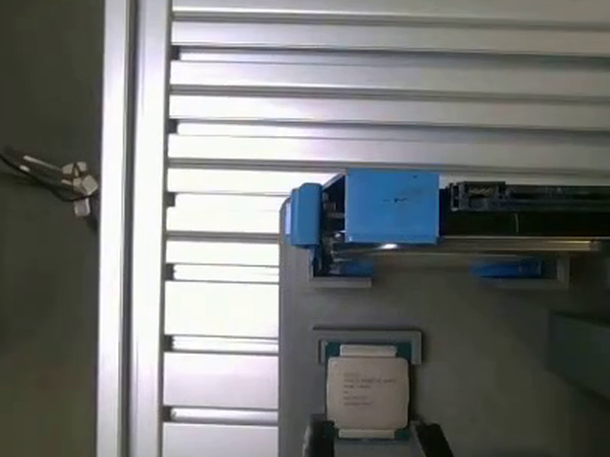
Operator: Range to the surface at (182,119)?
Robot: That's 334 mm.
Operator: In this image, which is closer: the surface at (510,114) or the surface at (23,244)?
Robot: Closer: the surface at (510,114)
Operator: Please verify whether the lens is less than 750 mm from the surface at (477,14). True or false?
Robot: True
